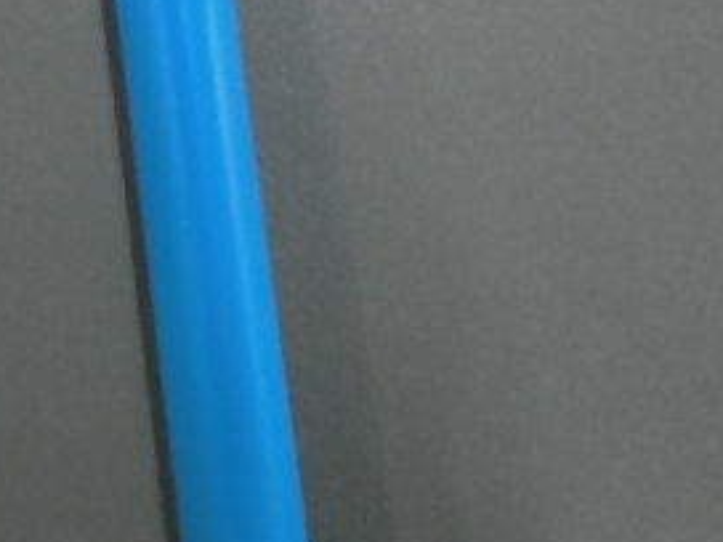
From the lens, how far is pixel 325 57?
0.554ft

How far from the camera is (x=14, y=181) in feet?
0.53

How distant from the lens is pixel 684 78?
0.583 ft

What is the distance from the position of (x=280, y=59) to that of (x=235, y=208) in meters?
0.03

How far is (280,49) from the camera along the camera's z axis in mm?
168

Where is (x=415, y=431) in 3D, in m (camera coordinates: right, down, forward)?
(0.007, 0.021, 0.166)

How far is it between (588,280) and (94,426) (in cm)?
6.9

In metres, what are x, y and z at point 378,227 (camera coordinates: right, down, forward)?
(0.002, -0.006, 0.168)

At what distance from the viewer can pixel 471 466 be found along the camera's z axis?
0.548ft

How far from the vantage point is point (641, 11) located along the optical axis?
0.582ft

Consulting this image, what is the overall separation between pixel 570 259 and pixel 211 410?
56mm

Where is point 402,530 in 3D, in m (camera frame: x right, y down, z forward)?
(0.005, 0.033, 0.165)

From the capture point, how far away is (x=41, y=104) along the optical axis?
0.16 meters

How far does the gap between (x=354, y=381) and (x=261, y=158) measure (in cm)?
3.2

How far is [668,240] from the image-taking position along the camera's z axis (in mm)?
175

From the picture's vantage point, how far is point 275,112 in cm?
16.7

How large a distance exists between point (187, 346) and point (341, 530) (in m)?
0.03

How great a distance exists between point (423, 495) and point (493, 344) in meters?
0.02
